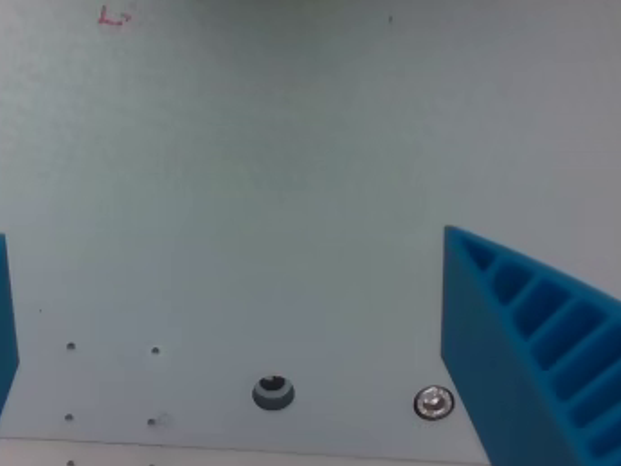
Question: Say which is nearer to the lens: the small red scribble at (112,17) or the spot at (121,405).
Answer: The small red scribble at (112,17)

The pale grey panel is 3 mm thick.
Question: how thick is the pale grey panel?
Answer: The pale grey panel is 3 mm thick.

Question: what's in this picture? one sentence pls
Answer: A pale grey flat surface with a few holes and a shiny round metal fitting near the bottom, framed by blue gripper fingers at the left and right edges.

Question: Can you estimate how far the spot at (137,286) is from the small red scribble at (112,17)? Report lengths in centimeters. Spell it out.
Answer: Nine centimetres

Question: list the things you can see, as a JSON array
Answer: ["pale grey surface", "blue ribbed gripper finger", "partly visible blue gripper finger", "round metal fitting", "large round hole", "small holes", "red mark"]

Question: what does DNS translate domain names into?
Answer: IP addresses

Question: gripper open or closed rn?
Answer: open

